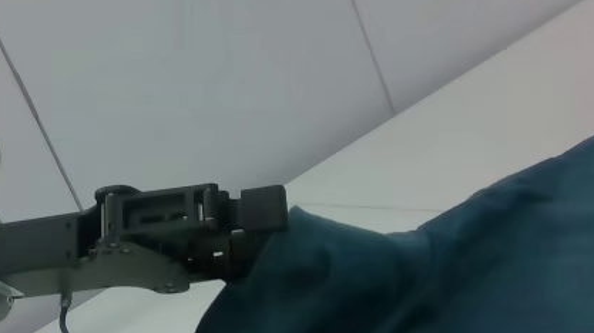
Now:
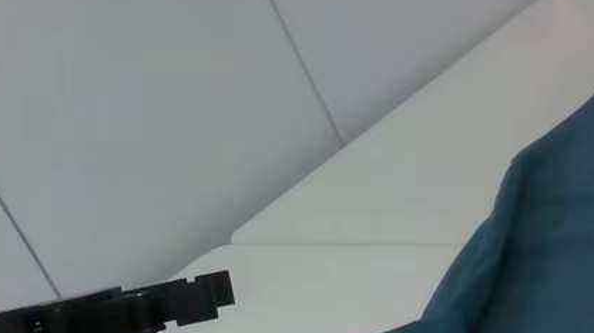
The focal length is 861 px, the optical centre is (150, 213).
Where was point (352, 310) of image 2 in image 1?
hidden
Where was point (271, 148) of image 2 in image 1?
[321, 110]
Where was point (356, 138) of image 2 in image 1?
[409, 108]
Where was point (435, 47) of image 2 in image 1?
[499, 23]
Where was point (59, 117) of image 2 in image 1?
[111, 57]
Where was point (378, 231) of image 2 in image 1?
[426, 198]
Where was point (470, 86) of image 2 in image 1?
[533, 63]
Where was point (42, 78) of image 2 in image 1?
[98, 17]
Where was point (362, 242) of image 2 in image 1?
[409, 208]
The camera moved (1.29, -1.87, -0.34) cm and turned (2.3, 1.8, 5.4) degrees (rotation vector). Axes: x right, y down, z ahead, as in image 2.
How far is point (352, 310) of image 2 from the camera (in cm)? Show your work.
In image 1: hidden, so can't triangulate
Depth ≈ 60.7 cm
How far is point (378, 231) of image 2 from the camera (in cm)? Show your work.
In image 1: (426, 198)
Lens distortion: small
With the camera's turn undone = (426, 198) rotated by (-2.3, -1.8, -5.4) degrees = (395, 208)
Disparity in y = 208 - 231 = -23 px
Pixels from centre = 208 - 213 = -5 px
Depth = (focal length * move down - pixels from centre * move ahead) / disparity = (861 * (-1.87) - (-5) * (-0.34)) / (-23) = (-1610.07 - 1.7) / (-23) = -1611.77 / (-23) = 70.1 cm
